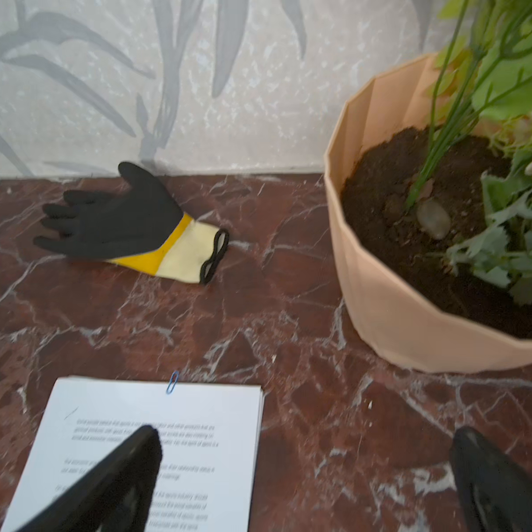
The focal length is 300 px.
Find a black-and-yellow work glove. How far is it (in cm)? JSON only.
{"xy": [134, 229], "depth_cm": 35.5}
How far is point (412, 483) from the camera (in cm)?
25.5
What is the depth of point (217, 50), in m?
0.32
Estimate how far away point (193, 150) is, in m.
0.43
